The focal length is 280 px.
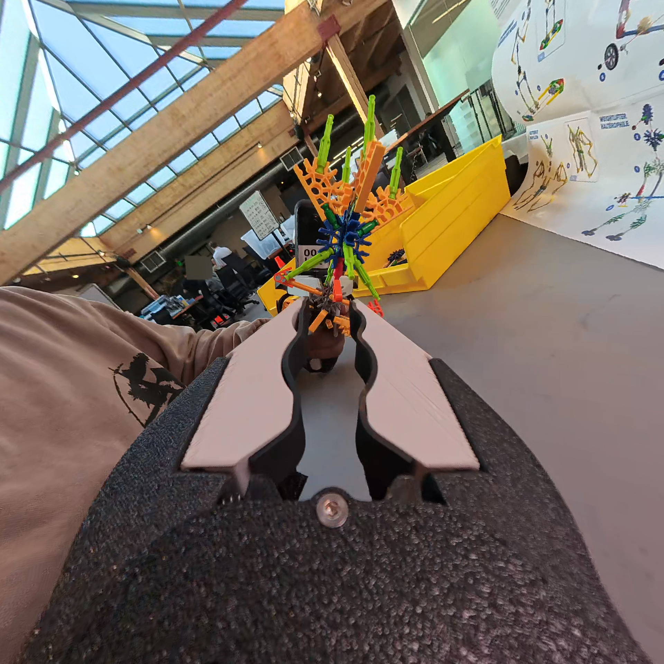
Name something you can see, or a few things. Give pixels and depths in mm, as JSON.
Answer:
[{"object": "yellow bin", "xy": [449, 222], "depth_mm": 397}, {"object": "model", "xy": [341, 237], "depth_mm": 163}]

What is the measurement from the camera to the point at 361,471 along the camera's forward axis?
0.712 feet

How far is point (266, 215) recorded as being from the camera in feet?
7.432

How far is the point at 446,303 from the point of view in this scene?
339 mm

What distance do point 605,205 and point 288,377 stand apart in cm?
40.0

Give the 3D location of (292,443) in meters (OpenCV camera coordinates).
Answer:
(-0.010, 0.028, 0.071)

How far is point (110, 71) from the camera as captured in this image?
4635mm

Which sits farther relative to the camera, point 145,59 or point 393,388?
point 145,59

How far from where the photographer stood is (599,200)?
0.309 m

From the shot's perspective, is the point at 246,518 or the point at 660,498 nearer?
the point at 246,518

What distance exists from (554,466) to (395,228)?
1.773 ft

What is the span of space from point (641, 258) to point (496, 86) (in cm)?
36.7

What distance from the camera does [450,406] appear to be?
0.255 feet

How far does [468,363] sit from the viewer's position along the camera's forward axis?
24.2 cm

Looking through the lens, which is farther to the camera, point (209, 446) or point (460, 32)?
point (460, 32)

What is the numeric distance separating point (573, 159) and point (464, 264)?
6.82 inches

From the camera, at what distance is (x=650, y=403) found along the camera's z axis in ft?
0.478

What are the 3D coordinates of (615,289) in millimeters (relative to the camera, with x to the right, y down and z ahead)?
(218, -32, 214)
